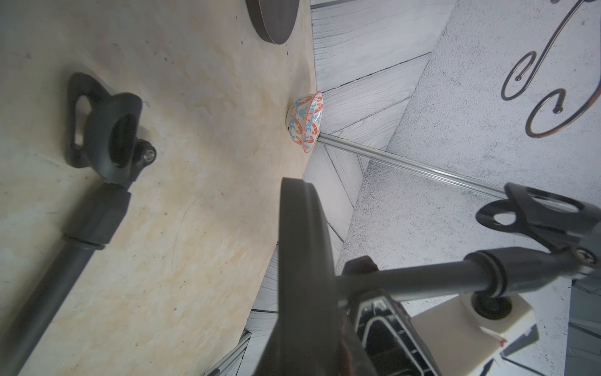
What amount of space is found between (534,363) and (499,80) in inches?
30.90

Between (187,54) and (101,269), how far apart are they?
0.196 meters

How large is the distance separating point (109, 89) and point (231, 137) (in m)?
0.152

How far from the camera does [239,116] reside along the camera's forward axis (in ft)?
0.979

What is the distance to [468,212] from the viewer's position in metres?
0.756

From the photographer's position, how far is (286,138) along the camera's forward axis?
1.609 feet

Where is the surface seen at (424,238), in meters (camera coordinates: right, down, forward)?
(0.414, 0.128, 0.747)

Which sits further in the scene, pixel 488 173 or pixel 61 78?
pixel 488 173

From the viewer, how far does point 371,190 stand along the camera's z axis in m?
0.802

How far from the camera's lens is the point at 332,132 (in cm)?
81.0

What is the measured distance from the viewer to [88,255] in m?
0.153

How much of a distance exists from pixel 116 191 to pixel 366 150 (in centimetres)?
75.9

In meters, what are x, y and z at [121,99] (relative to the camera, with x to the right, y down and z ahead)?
(-0.113, -0.057, 0.128)

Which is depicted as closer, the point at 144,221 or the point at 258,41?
the point at 144,221

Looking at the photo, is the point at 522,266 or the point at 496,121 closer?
the point at 522,266

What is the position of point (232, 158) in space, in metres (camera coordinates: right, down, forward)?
(-0.112, -0.056, 0.313)

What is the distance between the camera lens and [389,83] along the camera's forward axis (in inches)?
21.19

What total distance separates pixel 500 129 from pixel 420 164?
25.2cm

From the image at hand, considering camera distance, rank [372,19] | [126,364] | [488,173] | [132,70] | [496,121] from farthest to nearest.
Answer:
[488,173]
[496,121]
[372,19]
[126,364]
[132,70]

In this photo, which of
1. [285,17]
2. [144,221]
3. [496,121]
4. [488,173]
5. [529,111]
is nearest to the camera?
[144,221]

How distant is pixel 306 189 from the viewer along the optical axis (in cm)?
9.2

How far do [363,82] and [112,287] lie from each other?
613 mm

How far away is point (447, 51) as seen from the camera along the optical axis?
42.9cm
